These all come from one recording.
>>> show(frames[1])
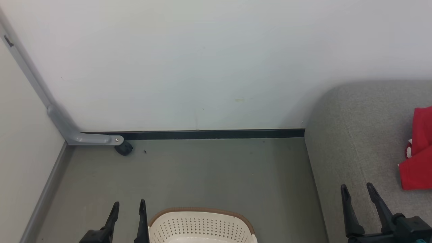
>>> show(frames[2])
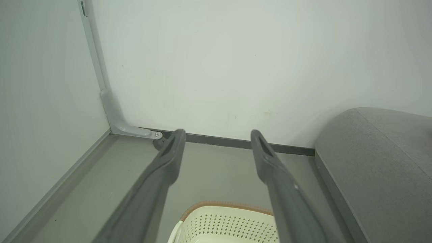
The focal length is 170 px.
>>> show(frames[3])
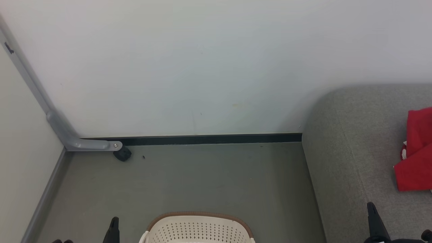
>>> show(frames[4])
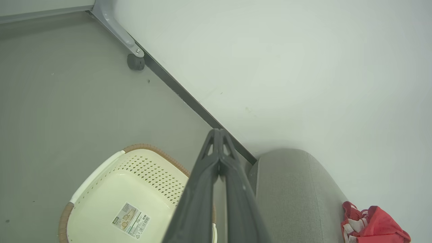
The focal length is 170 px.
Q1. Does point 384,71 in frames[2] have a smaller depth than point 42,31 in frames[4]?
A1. nope

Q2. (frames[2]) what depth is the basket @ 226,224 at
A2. 47.4cm

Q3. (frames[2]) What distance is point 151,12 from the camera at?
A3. 49.0cm

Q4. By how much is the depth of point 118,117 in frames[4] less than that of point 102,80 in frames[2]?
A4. 8.9cm

